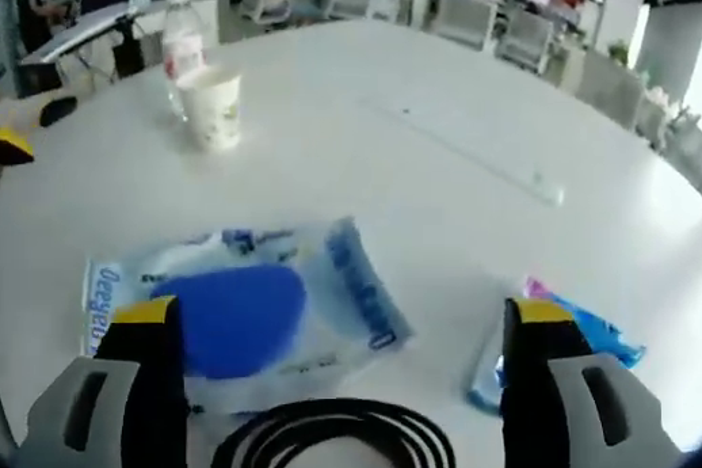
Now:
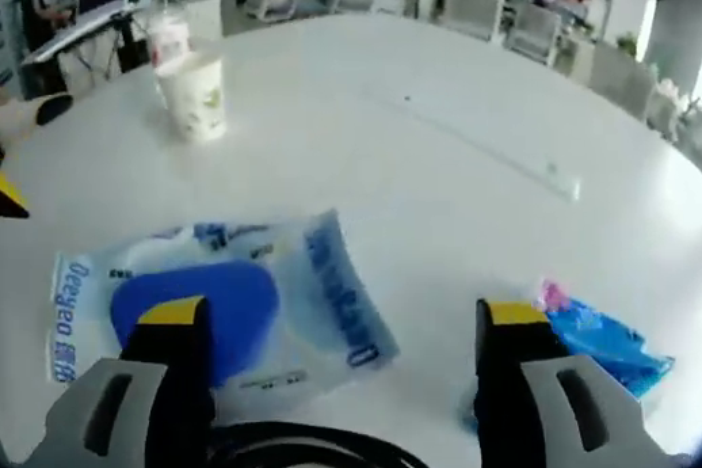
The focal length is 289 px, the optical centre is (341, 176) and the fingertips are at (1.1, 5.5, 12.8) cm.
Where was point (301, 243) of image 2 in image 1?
[323, 246]
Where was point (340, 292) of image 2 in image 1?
[361, 288]
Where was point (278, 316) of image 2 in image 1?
[307, 310]
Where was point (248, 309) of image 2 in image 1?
[278, 305]
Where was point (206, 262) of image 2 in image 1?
[236, 266]
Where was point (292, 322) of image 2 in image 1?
[320, 314]
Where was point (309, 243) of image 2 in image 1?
[329, 246]
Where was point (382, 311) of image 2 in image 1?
[398, 302]
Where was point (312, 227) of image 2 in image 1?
[331, 232]
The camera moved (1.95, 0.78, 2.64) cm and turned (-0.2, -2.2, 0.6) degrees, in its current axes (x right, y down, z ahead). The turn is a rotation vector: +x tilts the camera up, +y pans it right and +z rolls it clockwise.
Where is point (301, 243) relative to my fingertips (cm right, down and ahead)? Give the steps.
Match in image 1: (323, 246)
Lens distortion: small
Corrected for the turn = (323, 246) rotated by (0.2, 2.2, -0.6) degrees = (335, 245)
Parallax in x = 335 - 301 = 34 px
Pixels from centre = 335 - 341 = -6 px
Depth = (focal length × move right - pixels from centre × move ahead) / parallax = (289 × 1.95 - (-6) × 2.64) / 34 = (563.55 - (-15.84)) / 34 = 579.39 / 34 = 17.0 cm
Right of the camera = (x - centre x) × depth / focal length = (301 - 341) × 17.0 / 289 = -2.4 cm
Down from the camera = (y - centre y) × depth / focal length = (243 - 176) × 17.0 / 289 = 3.9 cm
Offset = (right, down, depth) - fingertips = (-2.4, 3.9, 17.0) - (1.1, 5.5, 12.8) = (-3.5, -1.6, 4.2) cm
Between the fingers? no
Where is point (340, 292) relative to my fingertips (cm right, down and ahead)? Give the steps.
Match in image 1: (361, 288)
Lens distortion: small
Corrected for the turn = (361, 288) rotated by (0.2, 2.2, -0.6) degrees = (373, 287)
Parallax in x = 373 - 340 = 33 px
Pixels from centre = 373 - 341 = 32 px
Depth = (focal length × move right - pixels from centre × move ahead) / parallax = (289 × 1.95 - 32 × 2.64) / 33 = (563.55 - 84.48) / 33 = 479.07 / 33 = 14.5 cm
Right of the camera ≈ 0.0 cm
Down from the camera ≈ 6.2 cm
Offset = (right, down, depth) - fingertips = (0.0, 6.2, 14.5) - (1.1, 5.5, 12.8) = (-1.1, 0.7, 1.7) cm
Between the fingers? no
